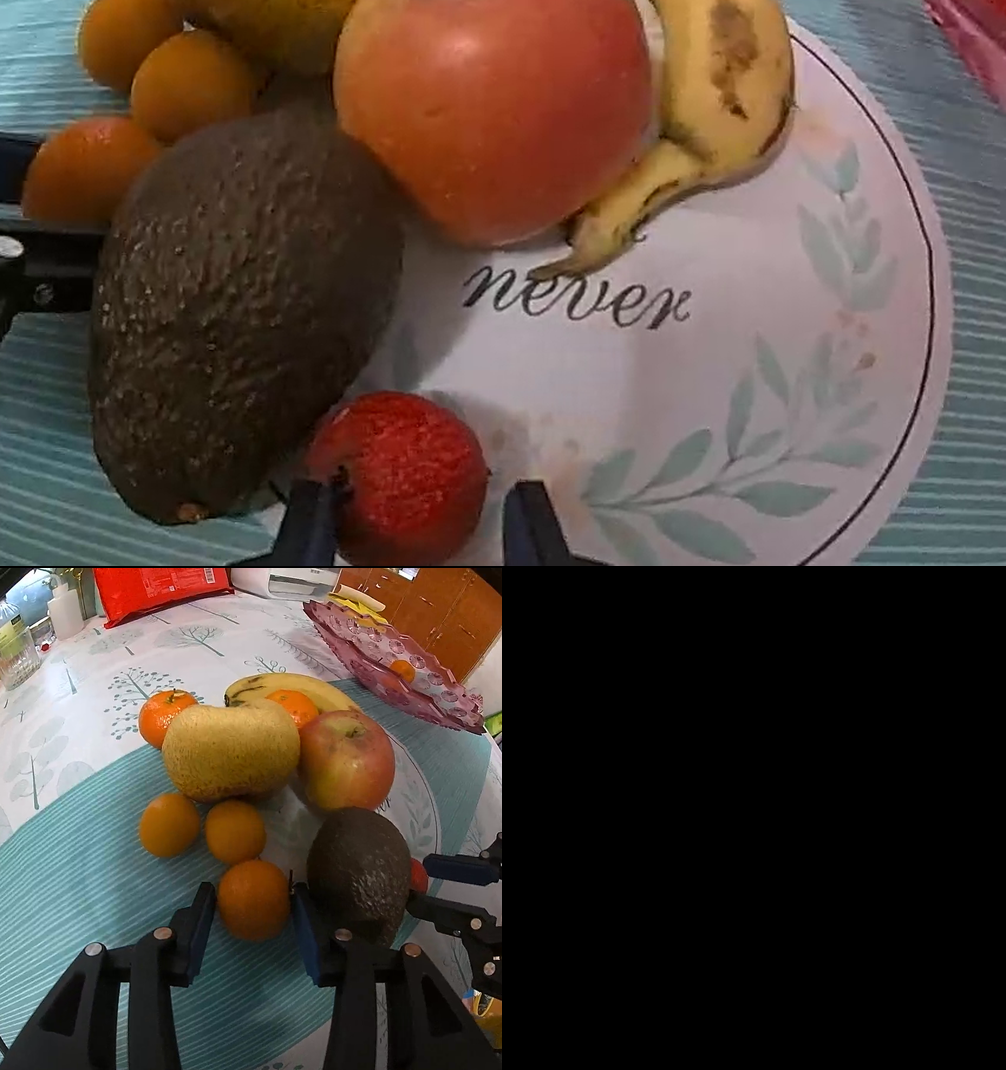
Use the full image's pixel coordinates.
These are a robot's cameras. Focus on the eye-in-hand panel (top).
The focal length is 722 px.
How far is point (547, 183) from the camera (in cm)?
13.5
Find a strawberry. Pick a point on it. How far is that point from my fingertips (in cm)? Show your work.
Where the fingertips would meet: pixel (422, 511), depth ~ 12.9 cm
Strawberry: pixel (404, 496), depth ~ 11.7 cm
Ahead = object depth - fingertip depth = 11.7 - 12.9 = -1.2 cm
Right of the fingertips ~ -0.3 cm
Down from the fingertips ~ -0.6 cm
Straight-line distance = sqrt(ahead**2 + right**2 + down**2) = sqrt((-1.2)**2 + (-0.3)**2 + (-0.6)**2) = 1.4 cm
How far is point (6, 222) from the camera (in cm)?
12.4
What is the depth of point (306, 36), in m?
0.159
